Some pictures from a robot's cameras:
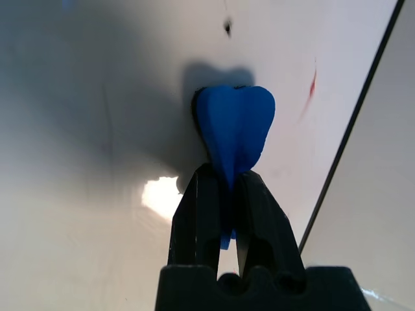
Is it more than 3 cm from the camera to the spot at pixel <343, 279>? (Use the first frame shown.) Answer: yes
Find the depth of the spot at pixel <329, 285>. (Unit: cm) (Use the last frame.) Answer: 6.3 cm
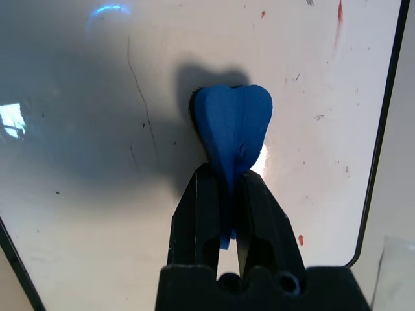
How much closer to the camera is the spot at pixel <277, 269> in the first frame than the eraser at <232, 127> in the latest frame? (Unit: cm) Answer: 3.5 cm
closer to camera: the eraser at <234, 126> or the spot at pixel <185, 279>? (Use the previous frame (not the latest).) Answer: the spot at pixel <185, 279>
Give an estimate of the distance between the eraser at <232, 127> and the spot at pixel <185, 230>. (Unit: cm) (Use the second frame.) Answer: 4.7 cm
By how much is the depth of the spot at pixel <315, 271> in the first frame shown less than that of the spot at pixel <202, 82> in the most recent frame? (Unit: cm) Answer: 5.4 cm
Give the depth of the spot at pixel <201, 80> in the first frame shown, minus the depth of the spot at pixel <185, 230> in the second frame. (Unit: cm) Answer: 2.9 cm
